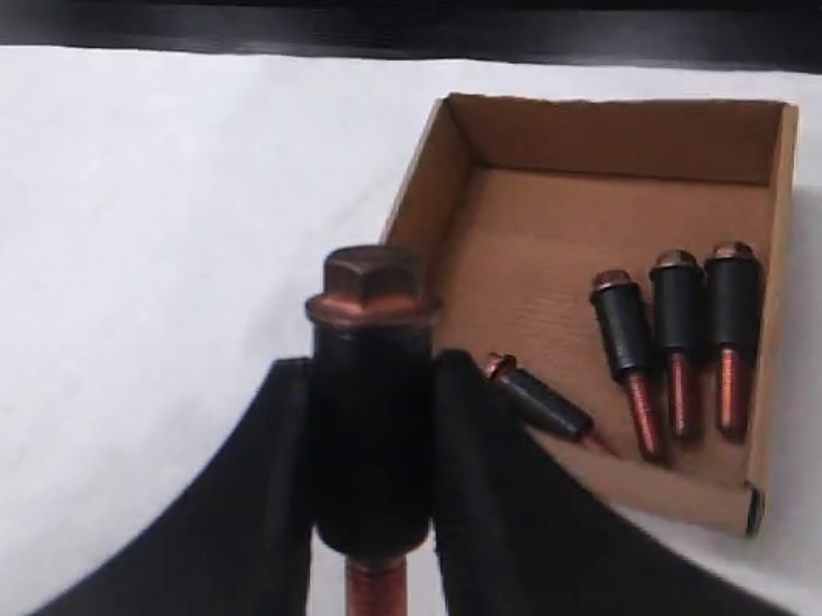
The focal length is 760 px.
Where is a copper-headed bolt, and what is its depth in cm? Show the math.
Pixel: (625, 329)
Endpoints: (612, 373), (655, 361)
Size in pixels = √((655 - 612)² + (373 - 361)²) = 45 px
Real size ≈ 1.7 cm
Depth = focal length · real size / size in pixels = 760 · 1.7 / 45 = 28.7 cm
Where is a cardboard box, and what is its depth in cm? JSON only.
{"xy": [528, 196], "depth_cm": 36.8}
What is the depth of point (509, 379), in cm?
30.7
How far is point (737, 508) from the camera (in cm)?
23.3
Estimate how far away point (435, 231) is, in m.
0.36
